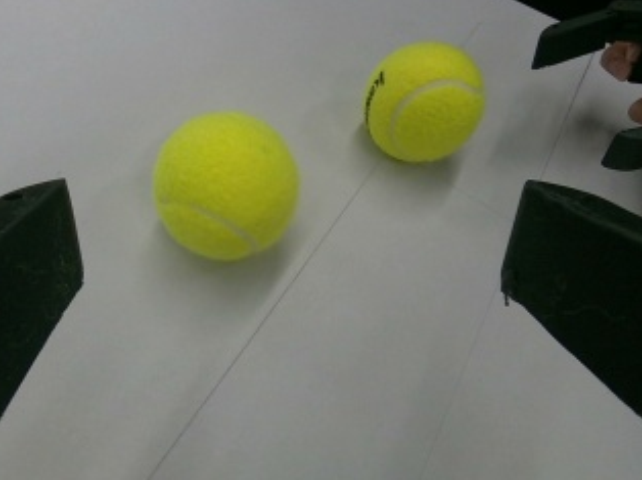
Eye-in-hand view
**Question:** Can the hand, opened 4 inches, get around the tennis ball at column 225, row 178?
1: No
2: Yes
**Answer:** 2

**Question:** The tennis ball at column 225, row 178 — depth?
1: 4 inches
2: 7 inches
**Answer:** 2

